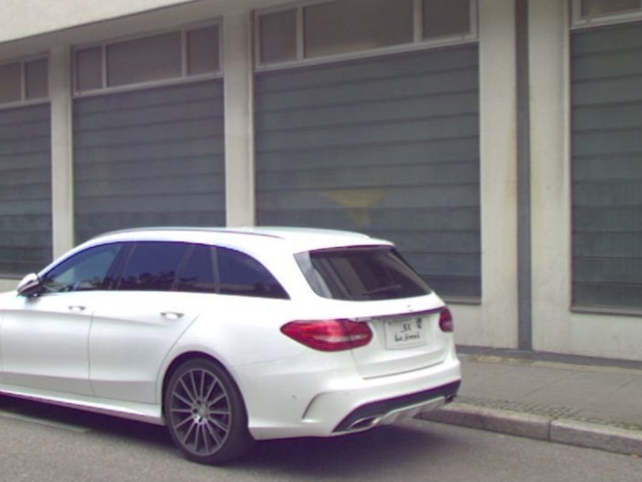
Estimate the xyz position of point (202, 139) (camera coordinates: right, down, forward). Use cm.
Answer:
(-154, -128, 1162)

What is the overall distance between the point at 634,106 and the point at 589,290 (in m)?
1.72

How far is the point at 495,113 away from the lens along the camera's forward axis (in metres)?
9.43

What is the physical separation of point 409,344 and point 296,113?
563cm

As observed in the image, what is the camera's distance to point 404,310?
18.1ft

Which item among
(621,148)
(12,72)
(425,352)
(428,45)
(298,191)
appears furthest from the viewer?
(12,72)

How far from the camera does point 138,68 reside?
12.1 m

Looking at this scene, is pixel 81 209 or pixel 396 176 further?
pixel 81 209

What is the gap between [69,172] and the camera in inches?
509

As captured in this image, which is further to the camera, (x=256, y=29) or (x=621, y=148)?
(x=256, y=29)

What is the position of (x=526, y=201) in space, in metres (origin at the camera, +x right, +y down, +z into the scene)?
(2.00, -0.38, 9.29)

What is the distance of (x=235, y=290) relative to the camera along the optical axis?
219 inches

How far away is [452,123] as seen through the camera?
974 cm

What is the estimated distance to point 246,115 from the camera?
11126 millimetres

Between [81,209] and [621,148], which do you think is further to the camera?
[81,209]

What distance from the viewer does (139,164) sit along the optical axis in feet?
40.1

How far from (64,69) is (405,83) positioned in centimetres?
558

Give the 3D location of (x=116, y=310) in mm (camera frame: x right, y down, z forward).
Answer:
(-1401, 468, 6065)

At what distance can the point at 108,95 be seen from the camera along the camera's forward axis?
41.0 ft

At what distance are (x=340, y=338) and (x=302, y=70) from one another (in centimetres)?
605

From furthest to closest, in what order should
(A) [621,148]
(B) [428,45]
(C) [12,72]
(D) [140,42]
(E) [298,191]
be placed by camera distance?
(C) [12,72] → (D) [140,42] → (E) [298,191] → (B) [428,45] → (A) [621,148]

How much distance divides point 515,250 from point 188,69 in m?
4.89

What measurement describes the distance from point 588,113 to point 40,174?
8.09 metres
